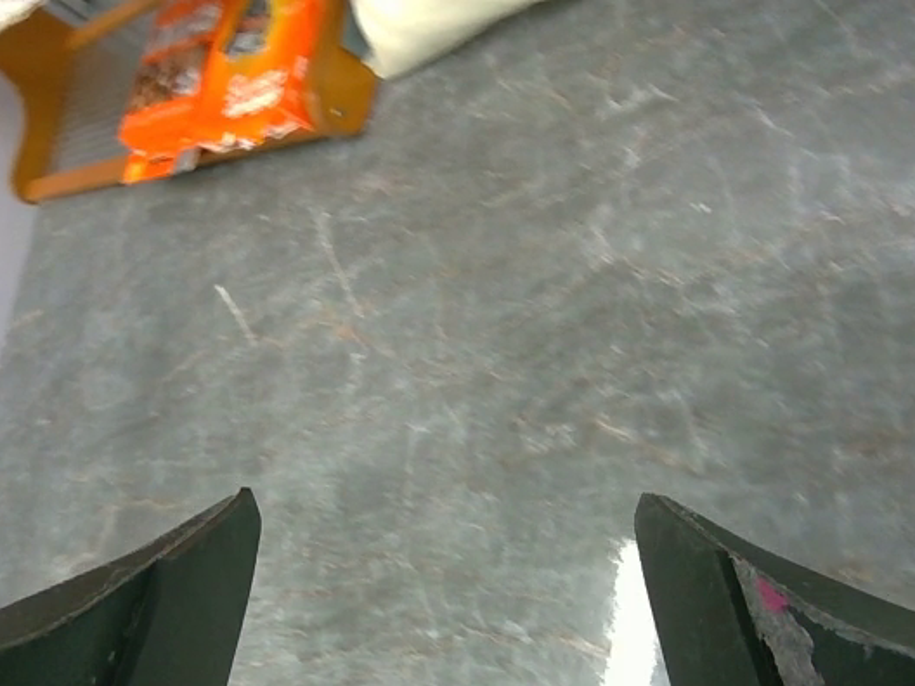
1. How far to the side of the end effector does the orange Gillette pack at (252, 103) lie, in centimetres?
Left 11.6cm
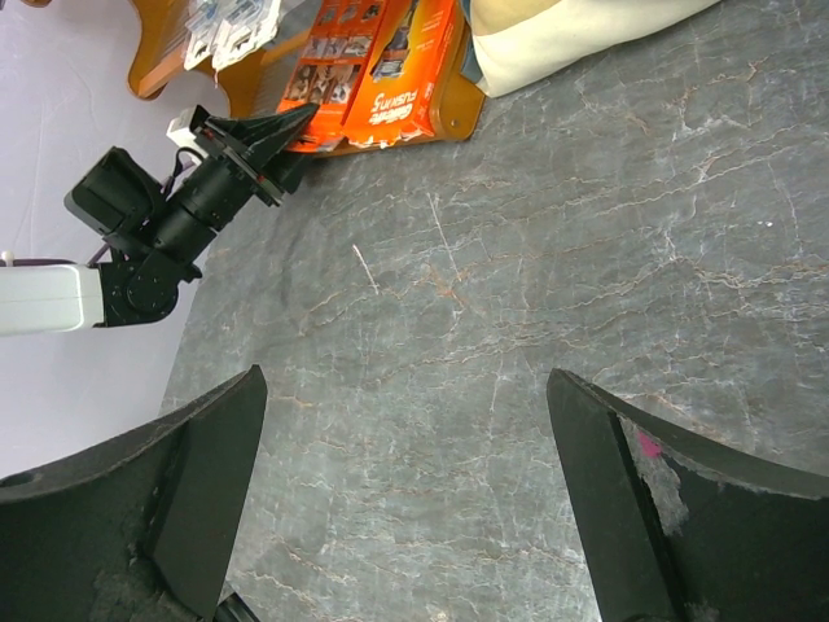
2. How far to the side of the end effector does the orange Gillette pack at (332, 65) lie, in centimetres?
Left 7.3cm
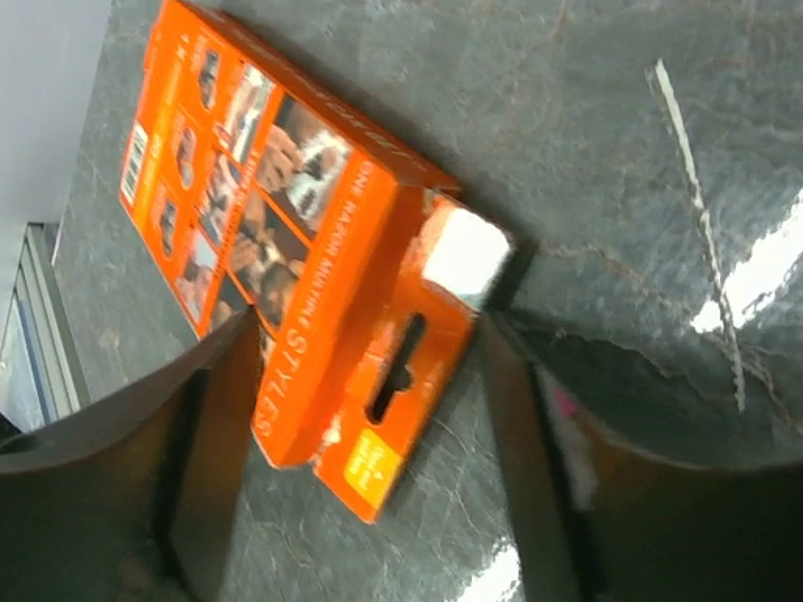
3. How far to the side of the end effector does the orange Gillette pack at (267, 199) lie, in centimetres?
Left 3.1cm
